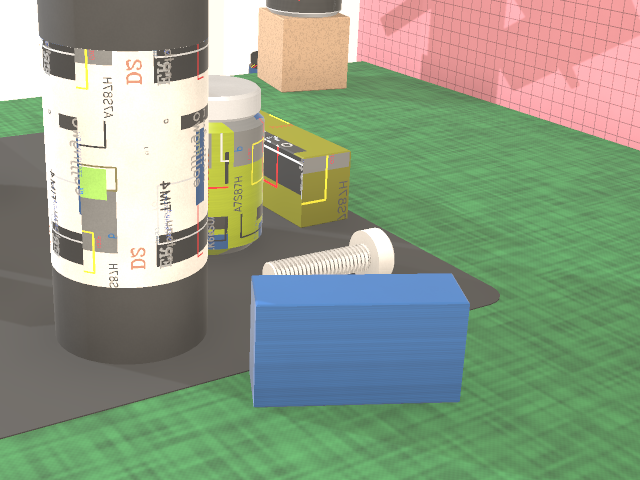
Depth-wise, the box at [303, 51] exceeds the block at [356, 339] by 54.7 cm.
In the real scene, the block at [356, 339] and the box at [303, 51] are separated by 59.2 cm, point to point.
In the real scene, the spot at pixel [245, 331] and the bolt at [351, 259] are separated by 8.2 cm, point to point.
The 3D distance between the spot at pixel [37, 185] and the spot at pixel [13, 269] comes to 14.8 cm.
